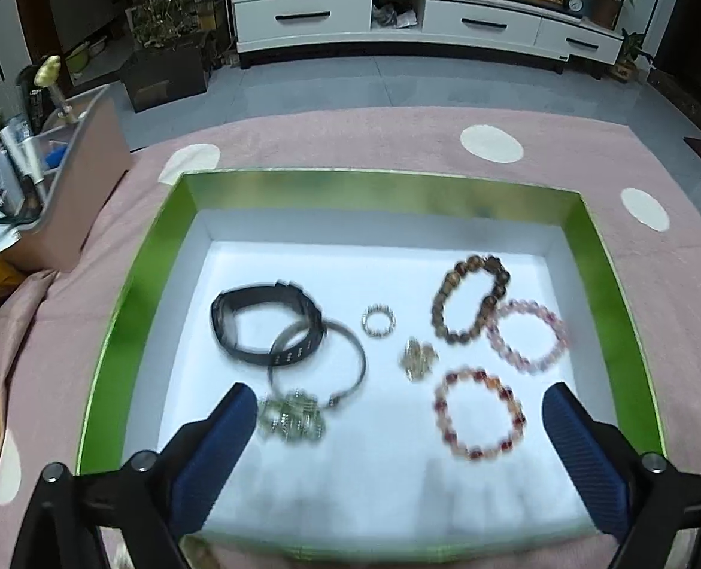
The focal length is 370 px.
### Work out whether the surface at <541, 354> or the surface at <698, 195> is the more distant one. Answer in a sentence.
Between the surface at <698, 195> and the surface at <541, 354>, the one that lies farther from the camera is the surface at <698, 195>.

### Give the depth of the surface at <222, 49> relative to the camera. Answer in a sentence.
The distance between the lens and the surface at <222, 49> is 146.3 cm.

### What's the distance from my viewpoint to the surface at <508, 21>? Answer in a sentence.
In this image, the depth of the surface at <508, 21> is roughly 131.4 cm.

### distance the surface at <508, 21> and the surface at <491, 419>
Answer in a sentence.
Taking depth into account, the surface at <508, 21> and the surface at <491, 419> are 186.8 cm apart.

